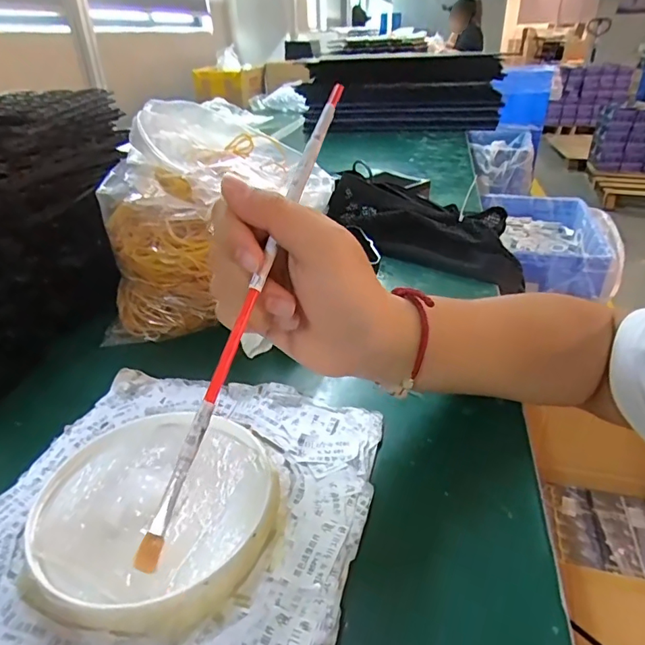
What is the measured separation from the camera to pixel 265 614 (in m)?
0.21

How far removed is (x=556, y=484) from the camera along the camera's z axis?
86.3cm

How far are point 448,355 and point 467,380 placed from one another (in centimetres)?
2.3

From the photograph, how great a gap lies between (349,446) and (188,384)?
0.431 feet

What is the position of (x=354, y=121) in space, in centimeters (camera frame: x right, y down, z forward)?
(8.3, -52.0, 124.5)

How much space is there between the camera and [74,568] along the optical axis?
0.724 feet

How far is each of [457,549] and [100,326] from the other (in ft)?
1.07

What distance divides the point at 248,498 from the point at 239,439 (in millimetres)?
44

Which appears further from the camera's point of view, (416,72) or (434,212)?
(416,72)

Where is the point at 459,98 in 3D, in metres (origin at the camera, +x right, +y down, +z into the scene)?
(0.337, -0.551, 1.180)

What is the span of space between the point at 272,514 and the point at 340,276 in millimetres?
126

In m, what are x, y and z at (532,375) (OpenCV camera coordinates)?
(0.135, 0.034, 0.308)

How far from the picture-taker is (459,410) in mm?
320

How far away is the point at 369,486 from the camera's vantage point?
271 millimetres

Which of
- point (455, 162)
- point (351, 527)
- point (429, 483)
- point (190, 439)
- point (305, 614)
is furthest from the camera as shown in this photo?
point (455, 162)

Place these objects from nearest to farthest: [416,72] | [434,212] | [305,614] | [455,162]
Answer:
[305,614], [434,212], [455,162], [416,72]

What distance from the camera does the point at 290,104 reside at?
5.230 feet

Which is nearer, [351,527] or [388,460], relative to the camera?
[351,527]

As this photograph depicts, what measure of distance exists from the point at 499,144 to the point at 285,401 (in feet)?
7.88

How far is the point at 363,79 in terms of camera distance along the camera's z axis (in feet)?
4.03

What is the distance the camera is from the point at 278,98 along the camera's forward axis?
1.61m

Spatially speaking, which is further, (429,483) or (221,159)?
(221,159)

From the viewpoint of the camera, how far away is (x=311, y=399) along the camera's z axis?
0.33 meters
